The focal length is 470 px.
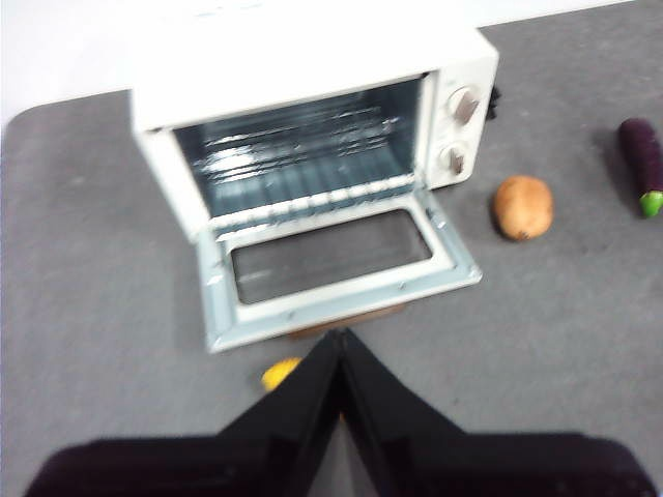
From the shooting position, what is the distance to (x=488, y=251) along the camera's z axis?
1.857ft

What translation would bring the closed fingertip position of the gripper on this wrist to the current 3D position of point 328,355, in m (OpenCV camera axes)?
(-0.003, -0.005, -0.013)

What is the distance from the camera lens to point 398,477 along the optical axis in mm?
60

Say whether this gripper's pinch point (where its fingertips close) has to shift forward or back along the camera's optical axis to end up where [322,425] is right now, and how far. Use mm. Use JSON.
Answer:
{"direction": "back", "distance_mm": 30}

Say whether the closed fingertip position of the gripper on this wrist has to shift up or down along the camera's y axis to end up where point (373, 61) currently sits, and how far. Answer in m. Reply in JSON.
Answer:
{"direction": "up", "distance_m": 0.212}

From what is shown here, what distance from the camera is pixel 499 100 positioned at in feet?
2.394

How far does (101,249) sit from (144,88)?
0.247 m

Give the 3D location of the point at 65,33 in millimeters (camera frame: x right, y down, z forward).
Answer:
(-418, -330, 720)

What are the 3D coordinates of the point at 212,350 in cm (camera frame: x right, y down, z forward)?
(-12.3, 9.9, 45.9)

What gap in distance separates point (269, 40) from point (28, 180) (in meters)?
0.444

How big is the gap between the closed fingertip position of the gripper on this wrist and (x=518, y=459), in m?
0.073

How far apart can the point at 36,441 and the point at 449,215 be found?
51.3 cm

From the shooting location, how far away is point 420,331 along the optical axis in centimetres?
50.8

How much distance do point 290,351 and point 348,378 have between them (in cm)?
41.2

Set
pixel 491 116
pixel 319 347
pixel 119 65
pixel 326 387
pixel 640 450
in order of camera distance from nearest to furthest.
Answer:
pixel 326 387 → pixel 319 347 → pixel 640 450 → pixel 491 116 → pixel 119 65

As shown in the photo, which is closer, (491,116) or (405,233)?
(405,233)

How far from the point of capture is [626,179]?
0.618m

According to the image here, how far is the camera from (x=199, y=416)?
0.468 metres

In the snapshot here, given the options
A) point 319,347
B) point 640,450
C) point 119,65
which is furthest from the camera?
point 119,65

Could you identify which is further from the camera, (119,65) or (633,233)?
(119,65)

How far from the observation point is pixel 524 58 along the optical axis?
791 mm

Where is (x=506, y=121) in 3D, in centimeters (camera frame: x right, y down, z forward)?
(24.7, -18.9, 70.1)

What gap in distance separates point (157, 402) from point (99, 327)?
0.123 metres

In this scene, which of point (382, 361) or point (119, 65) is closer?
point (382, 361)

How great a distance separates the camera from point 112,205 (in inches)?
25.53

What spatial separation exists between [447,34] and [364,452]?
47.8cm

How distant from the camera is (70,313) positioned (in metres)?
0.548
